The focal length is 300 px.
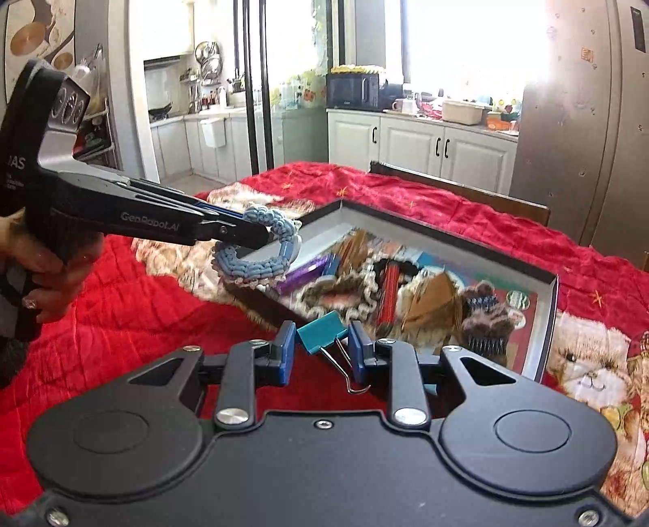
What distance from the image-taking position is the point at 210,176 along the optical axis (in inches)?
127.47

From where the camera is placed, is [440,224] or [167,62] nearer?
[440,224]

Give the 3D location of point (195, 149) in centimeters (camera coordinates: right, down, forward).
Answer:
(-153.5, -127.5, 326.4)

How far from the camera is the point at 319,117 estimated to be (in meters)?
2.176

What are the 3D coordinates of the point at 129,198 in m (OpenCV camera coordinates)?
(-0.092, -0.027, 0.121)

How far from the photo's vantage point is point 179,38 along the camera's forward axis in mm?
2752

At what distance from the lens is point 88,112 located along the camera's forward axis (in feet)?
3.373

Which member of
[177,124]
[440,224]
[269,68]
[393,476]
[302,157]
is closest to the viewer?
[393,476]

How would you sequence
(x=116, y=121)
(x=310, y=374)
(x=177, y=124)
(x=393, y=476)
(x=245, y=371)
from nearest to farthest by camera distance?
(x=393, y=476) → (x=245, y=371) → (x=310, y=374) → (x=116, y=121) → (x=177, y=124)

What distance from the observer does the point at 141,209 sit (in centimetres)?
12.7

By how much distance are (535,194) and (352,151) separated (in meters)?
1.312

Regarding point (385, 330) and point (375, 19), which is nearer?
point (385, 330)

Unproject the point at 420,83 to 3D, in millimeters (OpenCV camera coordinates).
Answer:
(719, -1255, 1875)

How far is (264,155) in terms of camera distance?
195.3 centimetres

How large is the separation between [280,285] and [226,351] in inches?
3.46

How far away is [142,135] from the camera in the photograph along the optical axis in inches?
47.43

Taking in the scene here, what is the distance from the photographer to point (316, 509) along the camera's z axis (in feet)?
0.109

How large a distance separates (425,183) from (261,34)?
153.9cm

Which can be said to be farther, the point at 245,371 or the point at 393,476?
the point at 245,371

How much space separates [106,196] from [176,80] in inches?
168.81

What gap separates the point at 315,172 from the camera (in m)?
0.667

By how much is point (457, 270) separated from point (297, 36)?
7.187ft

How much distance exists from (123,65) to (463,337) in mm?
1608
